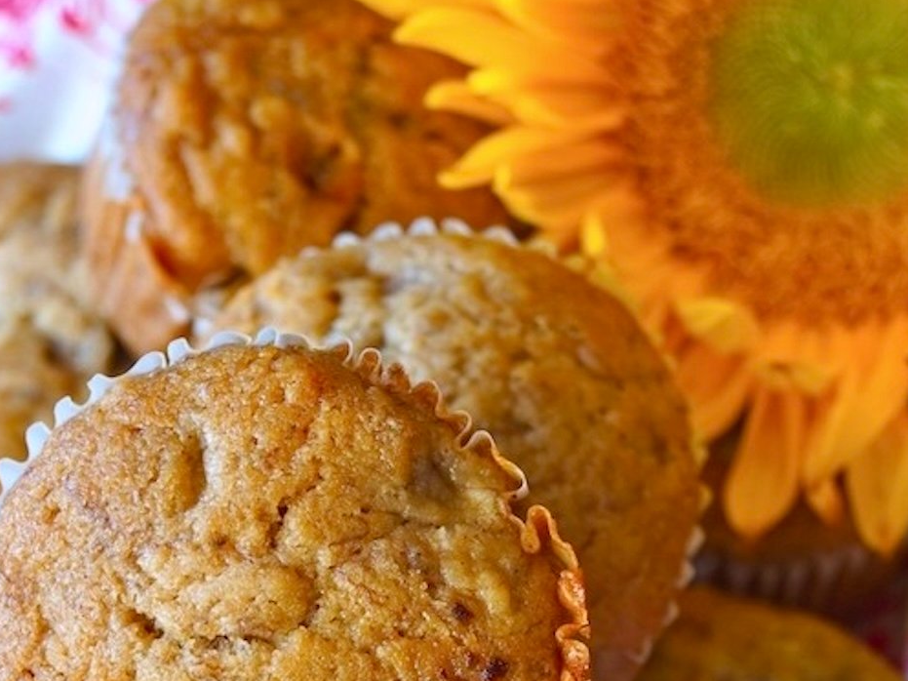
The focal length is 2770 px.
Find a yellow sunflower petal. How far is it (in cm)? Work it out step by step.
Location: (493, 45)
Edges: (403, 21), (599, 72)
Size in the image = sqrt((599 - 403)**2 + (72 - 21)**2) = 203 px
Real size ~ 2.7 cm
Depth = focal length * real size / size in the image = 2770 * 2.7 / 203 = 36.8 cm
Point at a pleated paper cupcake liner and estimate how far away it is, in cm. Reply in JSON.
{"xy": [825, 566], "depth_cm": 42.8}
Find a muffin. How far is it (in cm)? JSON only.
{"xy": [272, 642], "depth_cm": 30.1}
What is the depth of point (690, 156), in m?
0.38
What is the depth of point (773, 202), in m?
0.37
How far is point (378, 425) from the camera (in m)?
0.31
